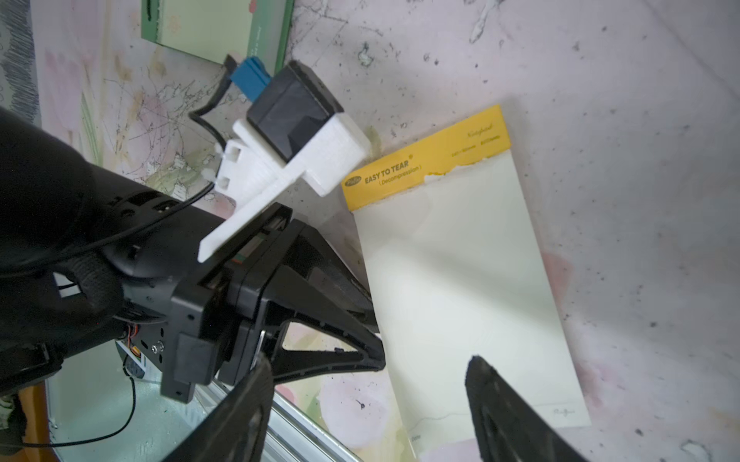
Would the gripper still be short of the thin pale page at (463, 300) after advancing 2.3 cm in the direction it points? Return a boolean.
True

How far must the arm move sideways so the gripper is aligned with the thin pale page at (463, 300)? Use a full sentence.
Relative to the jaws, the side-to-side position of the thin pale page at (463, 300) is 5.4 cm right.

